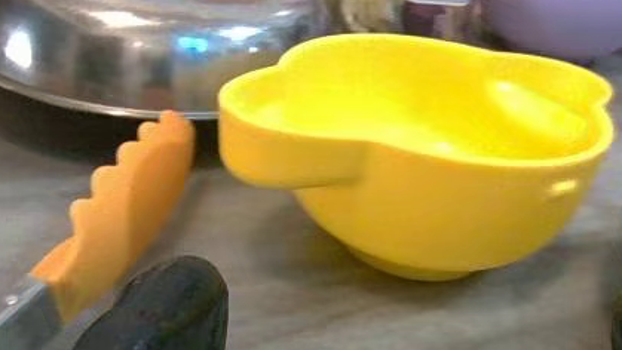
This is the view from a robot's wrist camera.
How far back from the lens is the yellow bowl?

0.152 meters

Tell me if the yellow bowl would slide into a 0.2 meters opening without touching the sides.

Yes

